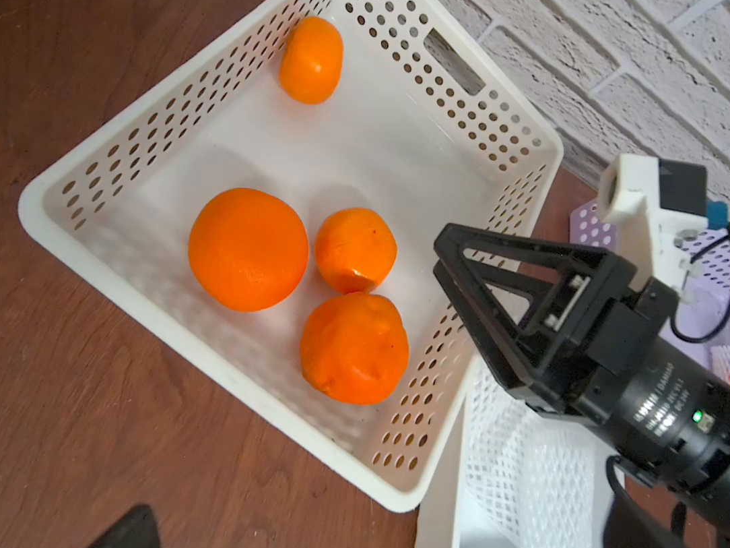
Which way, right or left, would I slide the gripper in a photo edit to move it toward the fruit near (312, 55)?
Answer: Left.
If the items were listed from top to bottom as they appear in the image, would the fruit near (312, 55) come after the orange near (249, 243)?
Answer: No.
In a sideways sweep starting at the far left edge of the camera view, does the gripper line up with the orange near (249, 243) after or before its current spot?
Answer: Before.
